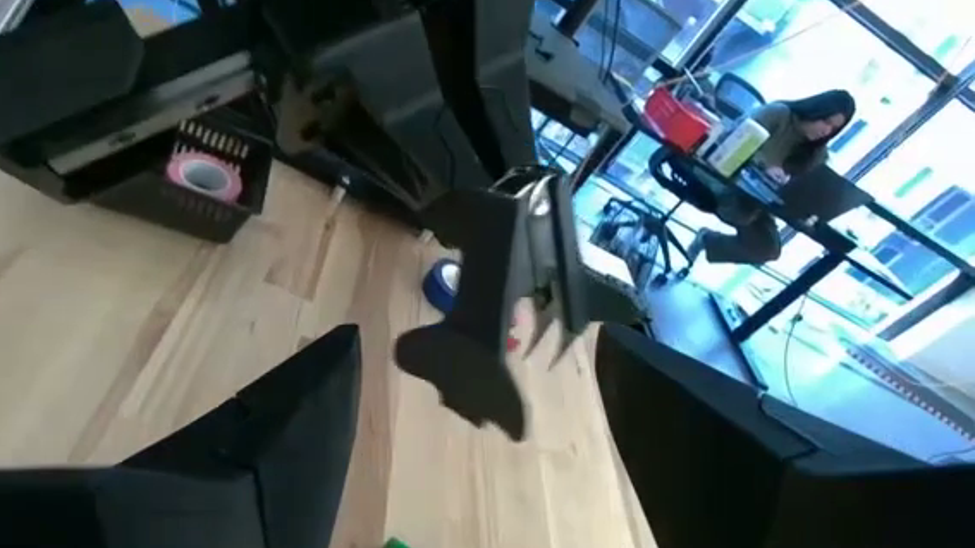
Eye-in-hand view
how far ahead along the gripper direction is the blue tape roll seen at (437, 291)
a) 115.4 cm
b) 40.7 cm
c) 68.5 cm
b)
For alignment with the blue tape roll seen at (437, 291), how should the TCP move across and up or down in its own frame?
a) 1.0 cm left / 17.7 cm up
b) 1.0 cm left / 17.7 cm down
b)
